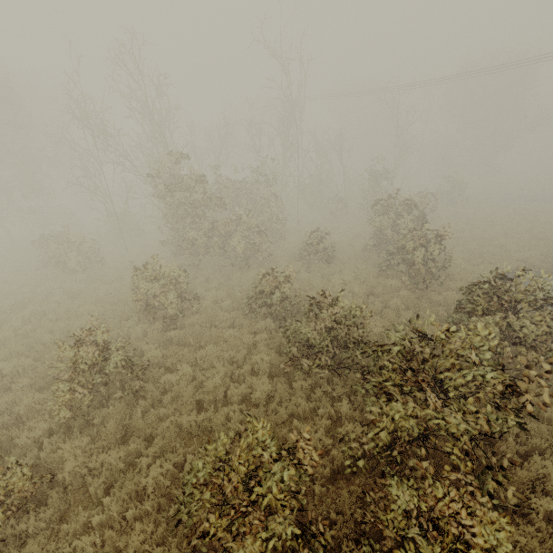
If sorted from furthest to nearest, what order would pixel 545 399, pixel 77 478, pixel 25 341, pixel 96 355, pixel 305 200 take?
pixel 305 200, pixel 25 341, pixel 96 355, pixel 77 478, pixel 545 399

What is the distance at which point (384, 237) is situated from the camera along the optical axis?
15700 mm

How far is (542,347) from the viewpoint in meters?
8.26

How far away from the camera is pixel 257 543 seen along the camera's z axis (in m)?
3.37

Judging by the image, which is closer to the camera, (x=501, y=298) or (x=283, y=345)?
(x=501, y=298)

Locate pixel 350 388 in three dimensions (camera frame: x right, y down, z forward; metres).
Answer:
(1.90, 2.89, 7.42)

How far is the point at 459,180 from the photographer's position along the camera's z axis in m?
29.1

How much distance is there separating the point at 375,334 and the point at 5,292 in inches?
732

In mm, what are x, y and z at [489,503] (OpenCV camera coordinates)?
(2508, 2685, 3391)

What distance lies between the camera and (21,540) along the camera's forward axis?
16.1 feet

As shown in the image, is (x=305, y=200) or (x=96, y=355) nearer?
(x=96, y=355)

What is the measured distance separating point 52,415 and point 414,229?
13593mm

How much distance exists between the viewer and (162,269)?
10.8 m

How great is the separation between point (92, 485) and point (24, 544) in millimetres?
1170

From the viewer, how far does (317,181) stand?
95.9 ft

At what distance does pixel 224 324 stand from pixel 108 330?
3.94m

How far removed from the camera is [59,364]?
6.87 meters

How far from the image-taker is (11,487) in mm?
4865

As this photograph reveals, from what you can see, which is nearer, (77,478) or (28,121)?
(77,478)

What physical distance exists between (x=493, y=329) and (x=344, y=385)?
12.5 feet

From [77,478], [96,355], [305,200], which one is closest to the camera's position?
[77,478]
